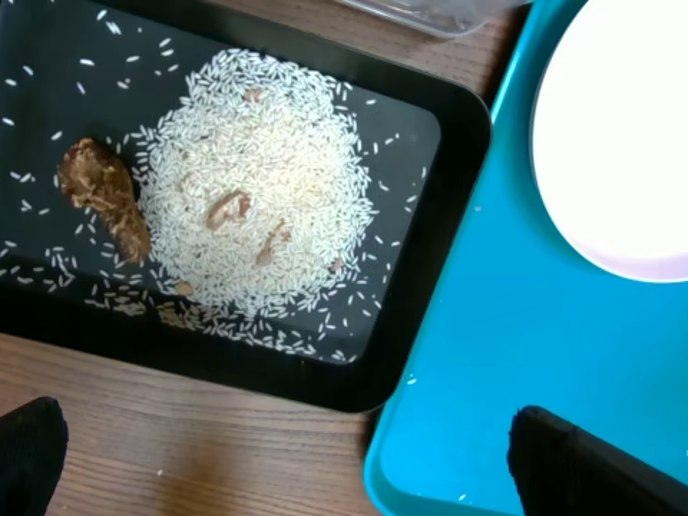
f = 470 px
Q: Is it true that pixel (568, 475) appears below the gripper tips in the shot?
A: Yes.
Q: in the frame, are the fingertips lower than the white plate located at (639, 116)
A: Yes.
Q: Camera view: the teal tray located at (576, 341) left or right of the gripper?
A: Right.
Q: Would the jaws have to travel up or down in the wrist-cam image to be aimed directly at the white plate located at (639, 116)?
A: Up.
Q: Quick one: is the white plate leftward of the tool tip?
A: No.
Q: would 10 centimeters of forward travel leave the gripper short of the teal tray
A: Yes.
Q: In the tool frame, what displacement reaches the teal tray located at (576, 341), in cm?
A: Right: 19.1 centimeters, down: 11.2 centimeters, forward: 18.1 centimeters.
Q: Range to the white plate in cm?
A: About 26.7 centimeters.
